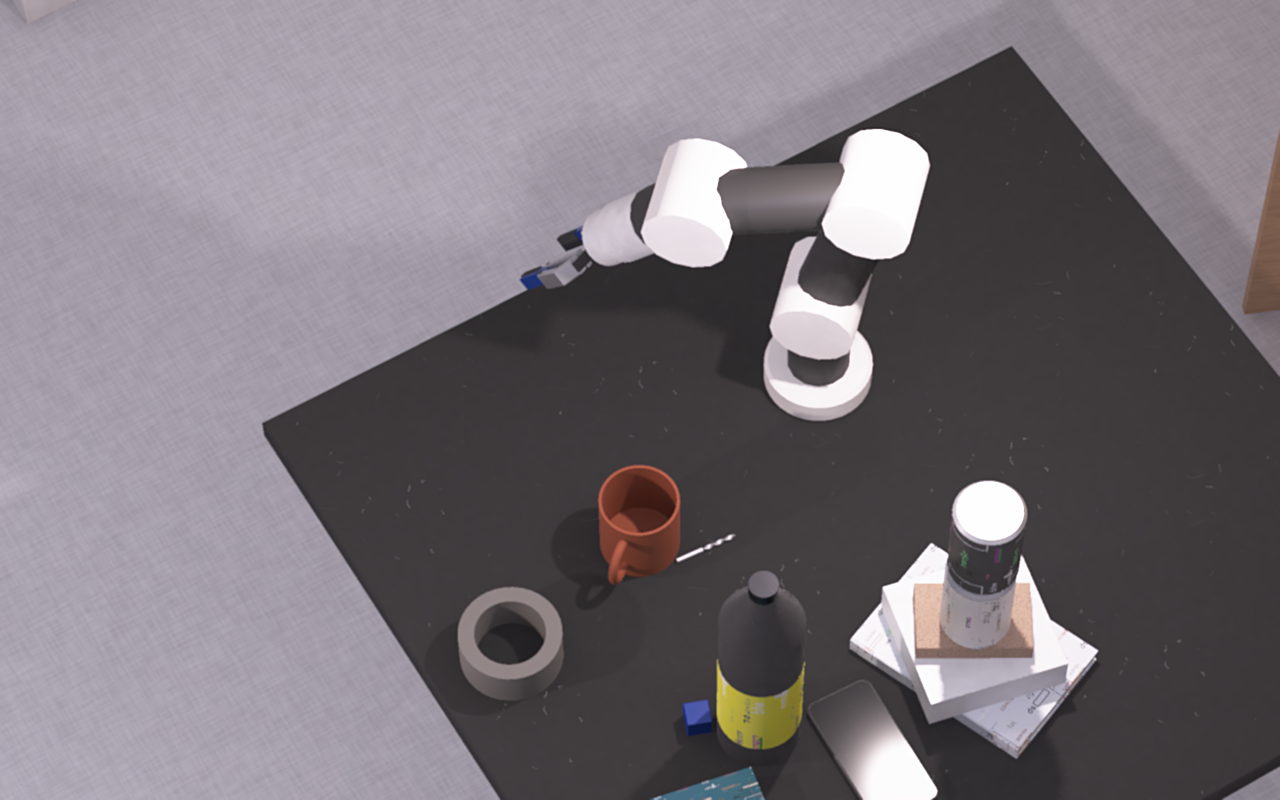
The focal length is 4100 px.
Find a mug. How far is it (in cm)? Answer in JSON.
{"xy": [639, 522], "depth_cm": 442.5}
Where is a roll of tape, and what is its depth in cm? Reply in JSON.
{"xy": [506, 612], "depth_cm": 434.5}
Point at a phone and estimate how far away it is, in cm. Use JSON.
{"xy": [870, 745], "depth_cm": 427.6}
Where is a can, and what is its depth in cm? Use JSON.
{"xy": [986, 537], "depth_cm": 406.2}
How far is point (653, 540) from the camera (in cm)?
433.4
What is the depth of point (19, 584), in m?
5.207
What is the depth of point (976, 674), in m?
4.256
